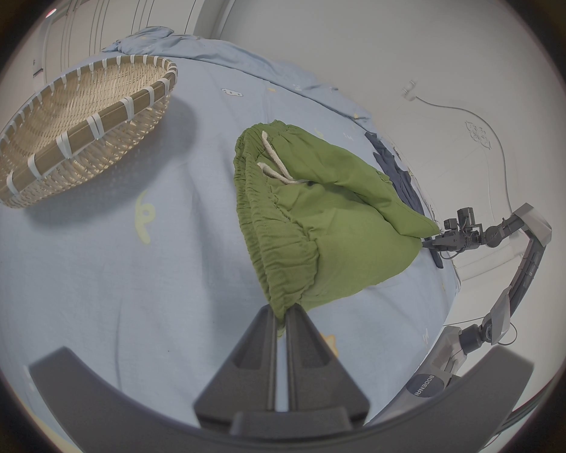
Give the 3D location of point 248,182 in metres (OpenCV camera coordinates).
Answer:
(-0.029, -0.038, 0.128)

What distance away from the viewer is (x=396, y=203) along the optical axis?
0.692ft

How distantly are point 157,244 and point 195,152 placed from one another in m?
0.12

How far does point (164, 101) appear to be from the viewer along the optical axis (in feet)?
0.35

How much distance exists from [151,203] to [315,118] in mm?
489

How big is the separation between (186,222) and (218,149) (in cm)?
11.4

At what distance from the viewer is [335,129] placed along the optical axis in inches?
18.06

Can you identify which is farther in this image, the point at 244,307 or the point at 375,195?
the point at 375,195

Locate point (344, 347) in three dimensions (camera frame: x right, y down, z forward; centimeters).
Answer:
(6.9, 13.4, 14.1)

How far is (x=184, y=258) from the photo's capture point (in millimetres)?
115

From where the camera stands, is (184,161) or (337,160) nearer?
(184,161)

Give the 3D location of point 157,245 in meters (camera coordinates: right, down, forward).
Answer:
(-0.104, 0.015, 0.108)

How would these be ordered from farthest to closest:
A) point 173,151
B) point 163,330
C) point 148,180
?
1. point 173,151
2. point 148,180
3. point 163,330

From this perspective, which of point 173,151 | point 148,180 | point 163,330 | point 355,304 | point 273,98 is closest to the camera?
point 163,330

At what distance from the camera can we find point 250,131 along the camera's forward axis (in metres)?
0.16

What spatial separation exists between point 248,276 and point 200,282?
0.134 feet

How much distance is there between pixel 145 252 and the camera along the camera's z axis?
0.10m

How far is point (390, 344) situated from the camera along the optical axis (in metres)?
0.17

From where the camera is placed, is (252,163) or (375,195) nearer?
(252,163)

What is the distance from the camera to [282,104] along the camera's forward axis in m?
0.37

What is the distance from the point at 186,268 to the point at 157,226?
46mm

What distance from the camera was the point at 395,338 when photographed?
181 mm

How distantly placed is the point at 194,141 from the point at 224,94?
19.6cm
